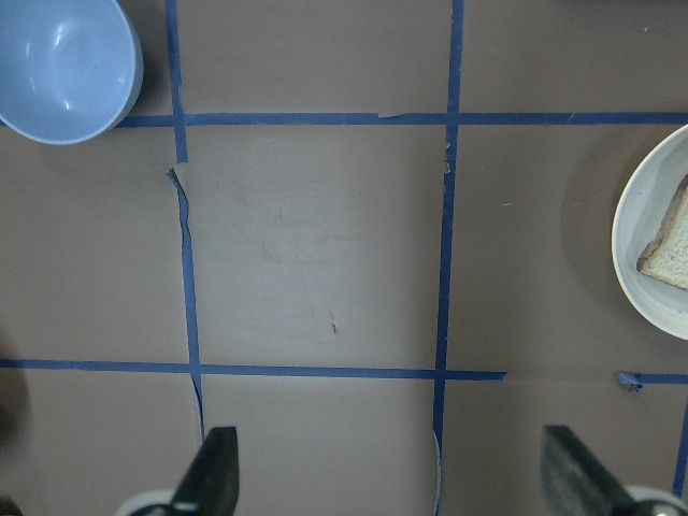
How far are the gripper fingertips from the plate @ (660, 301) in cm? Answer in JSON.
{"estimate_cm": 39.3}
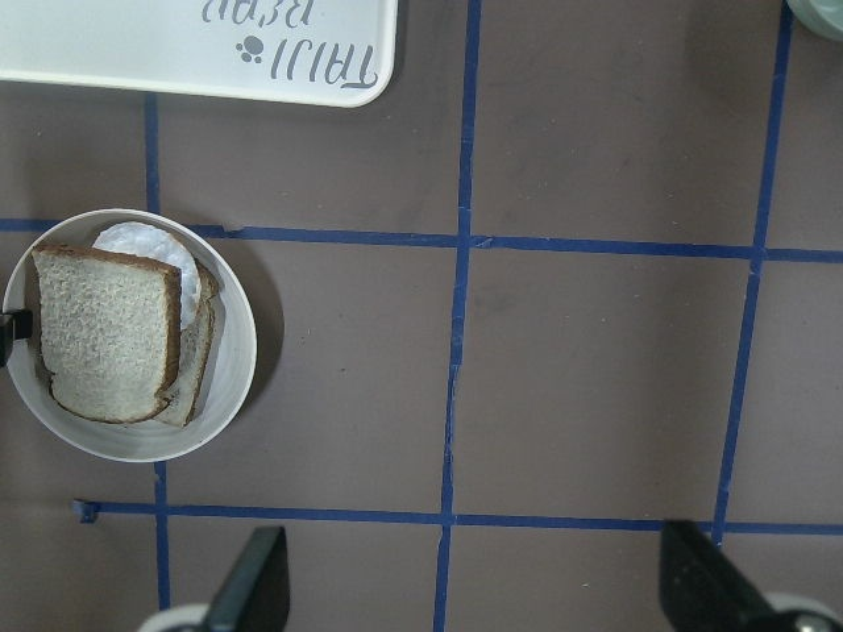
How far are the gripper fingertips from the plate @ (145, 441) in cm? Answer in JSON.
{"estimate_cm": 42.4}
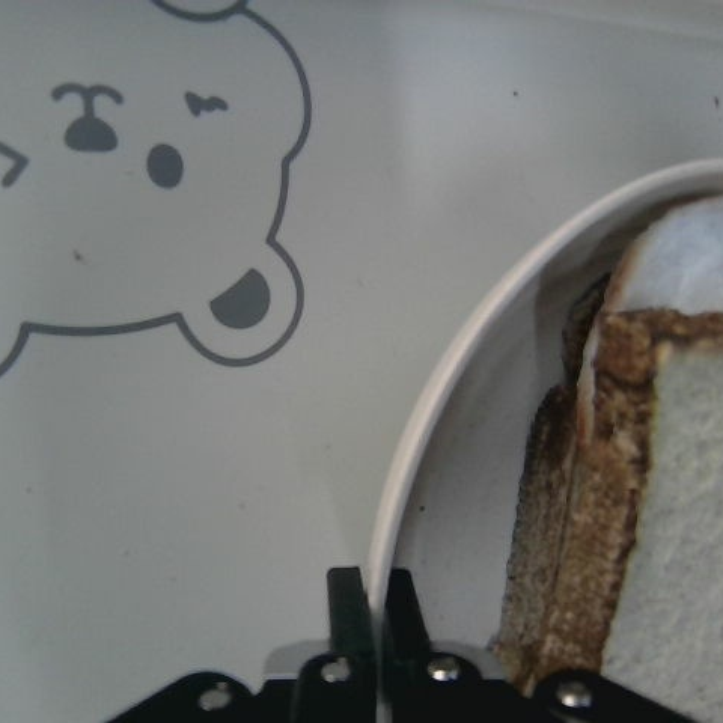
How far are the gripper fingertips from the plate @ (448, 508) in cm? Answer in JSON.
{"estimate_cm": 4.5}
